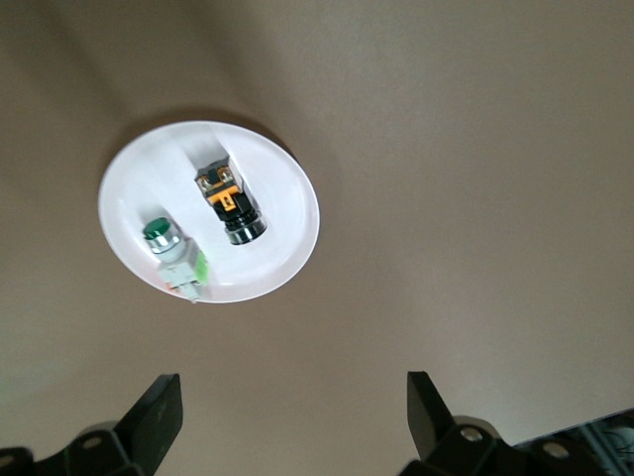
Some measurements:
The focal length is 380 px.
* **gripper-frame in-plane TCP move to the small white plate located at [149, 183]:** Left by 12.9cm, up by 8.7cm
* **the small white plate camera range:** 31.6cm
